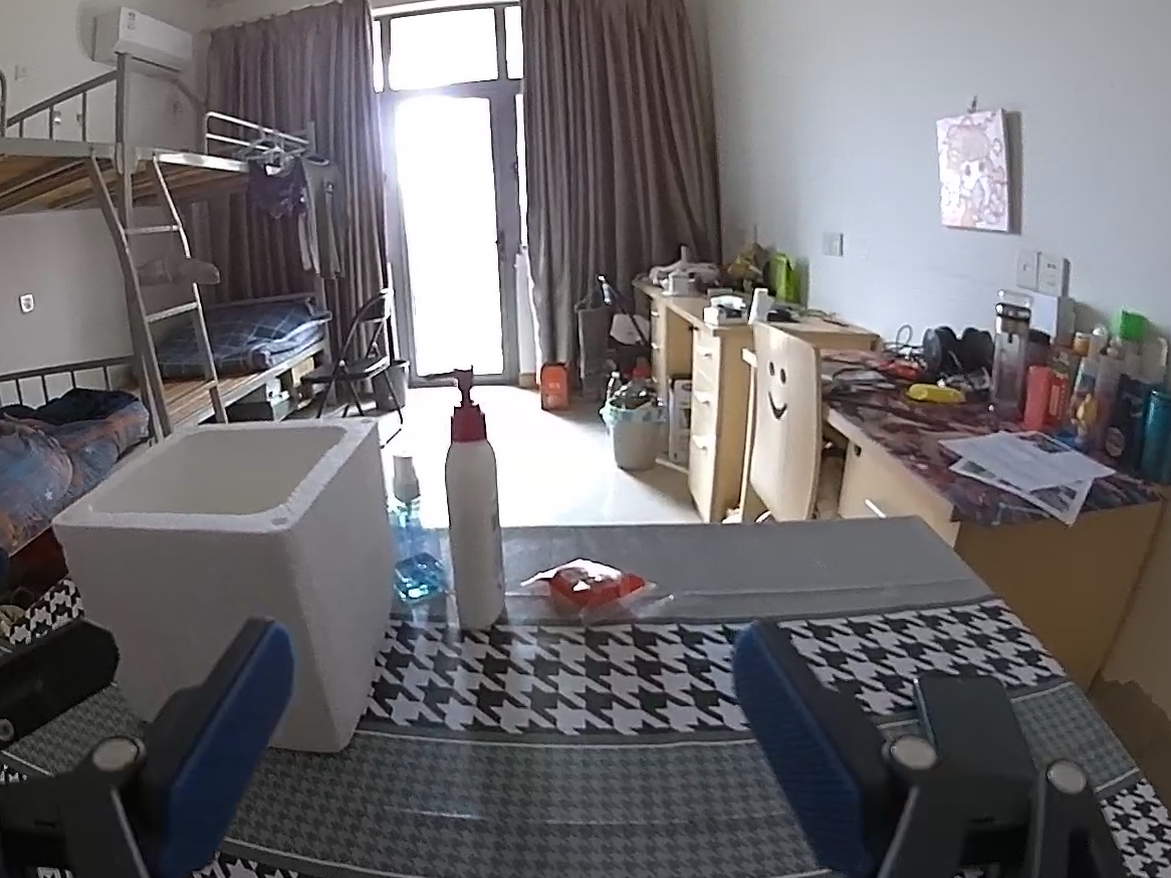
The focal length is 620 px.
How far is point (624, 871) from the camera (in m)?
0.248
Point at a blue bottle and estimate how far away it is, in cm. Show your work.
Location: (418, 570)
Endpoints: (413, 460), (421, 602)
Size in the image = sqrt((421 - 413)^2 + (602 - 460)^2) = 142 px
Physical size: about 11.5 cm
Distance from the camera = focal length * physical size / size in the image = 620 * 11.5 / 142 = 50.2 cm
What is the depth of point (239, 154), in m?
2.484
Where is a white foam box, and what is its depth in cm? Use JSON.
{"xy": [217, 528], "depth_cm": 27.4}
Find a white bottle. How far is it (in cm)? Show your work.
Location: (468, 469)
Endpoints: (463, 372), (481, 627)
Size in the image = sqrt((481 - 463)^2 + (627 - 372)^2) = 256 px
Physical size: about 18.6 cm
Distance from the camera = focal length * physical size / size in the image = 620 * 18.6 / 256 = 45.0 cm
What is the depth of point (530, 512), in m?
2.290
